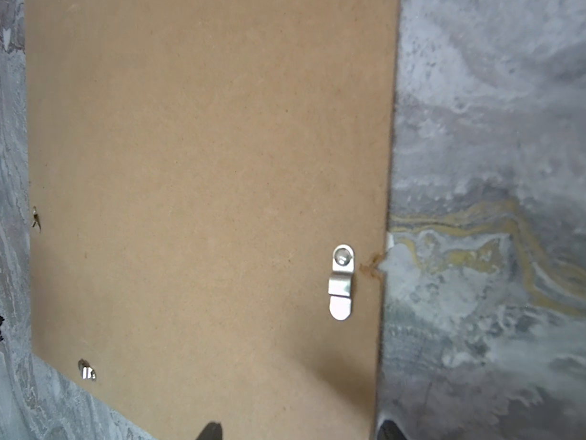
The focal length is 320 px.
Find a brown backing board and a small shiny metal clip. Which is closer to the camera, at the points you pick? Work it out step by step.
Brown backing board: at (211, 92), depth ≈ 13.7 cm
Small shiny metal clip: at (344, 257), depth ≈ 10.9 cm
Comparison: 10.9 < 13.7
Answer: small shiny metal clip
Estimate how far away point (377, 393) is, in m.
0.11
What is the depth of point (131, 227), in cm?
17.6
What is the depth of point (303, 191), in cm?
11.6
